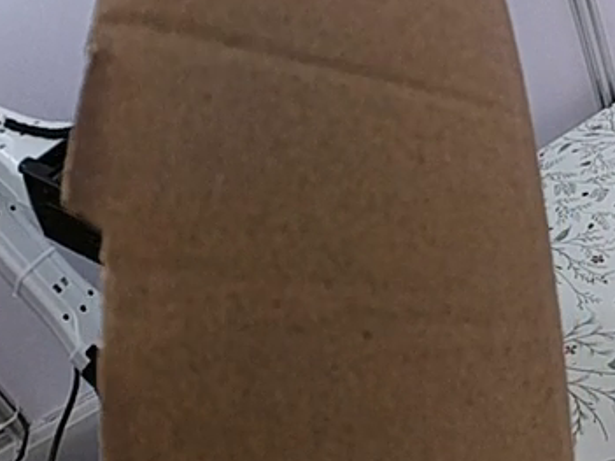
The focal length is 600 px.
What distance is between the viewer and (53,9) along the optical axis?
0.62 meters

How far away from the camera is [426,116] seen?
0.06 m

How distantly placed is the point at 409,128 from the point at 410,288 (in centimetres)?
1.7

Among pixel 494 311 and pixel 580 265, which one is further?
pixel 580 265

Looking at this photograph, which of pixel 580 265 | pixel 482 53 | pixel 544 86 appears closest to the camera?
pixel 482 53

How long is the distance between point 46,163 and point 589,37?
2.663ft

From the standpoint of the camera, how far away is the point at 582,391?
432 mm

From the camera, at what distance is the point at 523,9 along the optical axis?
2.625ft

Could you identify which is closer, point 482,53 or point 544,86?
point 482,53

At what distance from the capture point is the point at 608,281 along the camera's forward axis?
1.707ft

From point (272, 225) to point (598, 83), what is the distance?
969mm

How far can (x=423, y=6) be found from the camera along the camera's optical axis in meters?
0.07

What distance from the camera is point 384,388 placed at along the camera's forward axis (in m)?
0.05

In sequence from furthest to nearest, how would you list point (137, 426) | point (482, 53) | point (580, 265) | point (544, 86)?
point (544, 86), point (580, 265), point (482, 53), point (137, 426)

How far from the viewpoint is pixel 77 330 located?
0.50m

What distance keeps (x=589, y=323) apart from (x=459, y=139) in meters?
0.49

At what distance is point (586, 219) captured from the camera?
0.62 metres

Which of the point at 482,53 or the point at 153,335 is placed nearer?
the point at 153,335

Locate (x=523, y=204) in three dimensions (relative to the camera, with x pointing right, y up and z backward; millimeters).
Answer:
(24, 3, -63)

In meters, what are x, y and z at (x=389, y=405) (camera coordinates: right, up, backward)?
(0.007, -0.016, -0.051)

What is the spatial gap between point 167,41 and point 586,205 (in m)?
0.68

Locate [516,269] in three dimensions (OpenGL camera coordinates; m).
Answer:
(0.022, -0.004, -0.061)

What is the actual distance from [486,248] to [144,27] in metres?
0.04
